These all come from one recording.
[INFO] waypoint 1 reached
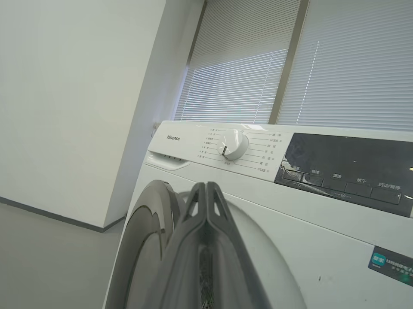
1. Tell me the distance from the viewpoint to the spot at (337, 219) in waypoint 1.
229 millimetres
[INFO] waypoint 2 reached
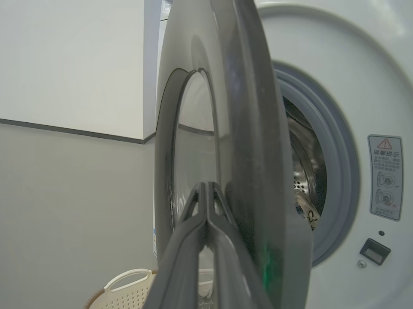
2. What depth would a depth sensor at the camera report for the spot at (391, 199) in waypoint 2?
183 millimetres
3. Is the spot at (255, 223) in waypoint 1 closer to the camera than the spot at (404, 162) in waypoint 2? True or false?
False
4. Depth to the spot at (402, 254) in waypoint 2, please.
177 millimetres
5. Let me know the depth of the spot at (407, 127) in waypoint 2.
161 millimetres
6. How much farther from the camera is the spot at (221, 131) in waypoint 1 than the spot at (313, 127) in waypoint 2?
161 millimetres
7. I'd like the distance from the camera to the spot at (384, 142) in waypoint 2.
180 millimetres
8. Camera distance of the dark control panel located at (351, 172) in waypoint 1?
239 millimetres
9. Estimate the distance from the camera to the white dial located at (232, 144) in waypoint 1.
345 millimetres
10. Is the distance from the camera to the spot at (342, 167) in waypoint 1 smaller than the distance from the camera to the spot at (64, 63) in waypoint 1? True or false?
True
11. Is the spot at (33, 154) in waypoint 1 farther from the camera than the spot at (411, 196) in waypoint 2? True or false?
True
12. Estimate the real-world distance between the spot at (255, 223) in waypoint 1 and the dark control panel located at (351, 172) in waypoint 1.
128 millimetres
